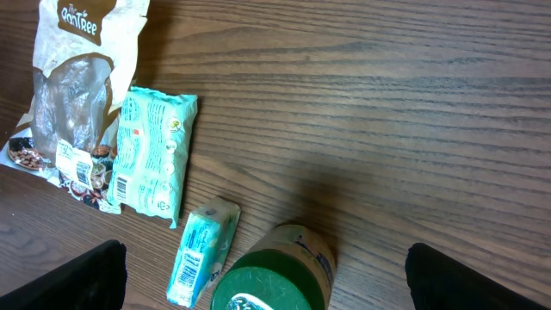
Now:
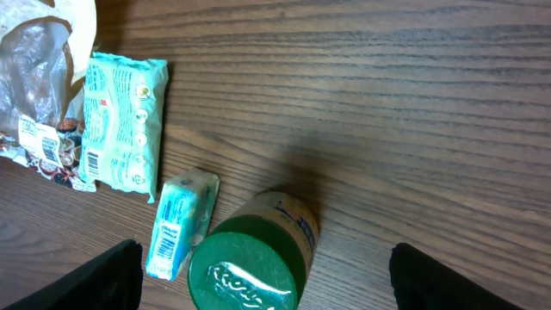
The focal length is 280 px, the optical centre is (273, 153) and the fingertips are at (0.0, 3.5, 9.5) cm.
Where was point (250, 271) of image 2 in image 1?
[273, 306]
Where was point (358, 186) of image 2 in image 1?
[376, 223]
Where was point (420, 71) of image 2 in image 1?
[438, 116]
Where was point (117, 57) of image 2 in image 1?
[152, 91]
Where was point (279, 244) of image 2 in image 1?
[300, 280]
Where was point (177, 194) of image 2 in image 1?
[202, 224]
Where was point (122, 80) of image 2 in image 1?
[156, 113]
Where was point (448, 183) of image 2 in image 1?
[465, 225]
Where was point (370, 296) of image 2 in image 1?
out of view
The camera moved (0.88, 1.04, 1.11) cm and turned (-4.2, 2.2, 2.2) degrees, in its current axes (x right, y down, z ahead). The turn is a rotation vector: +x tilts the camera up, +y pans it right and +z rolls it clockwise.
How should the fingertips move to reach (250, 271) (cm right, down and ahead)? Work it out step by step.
In image 1: (273, 306)
Lens distortion: small
With the camera's turn undone = (273, 306) rotated by (4.2, -2.2, -2.2) degrees = (268, 280)
Disparity in x = 268 − 250 = 18 px
Pixels from centre = 268 − 273 = -5 px
Depth = (focal length × move right − pixels from centre × move ahead) / disparity = (280 × 0.88 − (-5) × 1.11) / 18 = (246.4 − (-5.55)) / 18 = 251.95 / 18 = 14.0 cm
Right of the camera = (x − centre x) × depth / focal length = (250 − 273) × 14.0 / 280 = -1.1 cm
Down from the camera = (y − centre y) × depth / focal length = (271 − 153) × 14.0 / 280 = 5.9 cm
From the fingertips = (right, down, depth) − fingertips = (-1.1, 5.9, 14.0) − (0.0, 3.5, 9.5) = (-1.1, 2.4, 4.5) cm
Would closing now pinch that exact spot? no
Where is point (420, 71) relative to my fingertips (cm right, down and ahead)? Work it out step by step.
In image 1: (438, 116)
Lens distortion: small
With the camera's turn undone = (438, 116) rotated by (4.2, -2.2, -2.2) degrees = (424, 90)
Disparity in y = 90 − 71 = 19 px
Pixels from centre = 90 − 153 = -63 px
Depth = (focal length × move down − pixels from centre × move ahead) / disparity = (280 × 1.04 − (-63) × 1.11) / 19 = (291.2 − (-69.93)) / 19 = 361.13 / 19 = 19.0 cm
Right of the camera = (x − centre x) × depth / focal length = (420 − 273) × 19.0 / 280 = 10.0 cm
Down from the camera = (y − centre y) × depth / focal length = (71 − 153) × 19.0 / 280 = -5.6 cm
From the fingertips = (right, down, depth) − fingertips = (10.0, -5.6, 19.0) − (0.0, 3.5, 9.5) = (10.0, -9.1, 9.5) cm
Would closing now pinch that exact spot? no
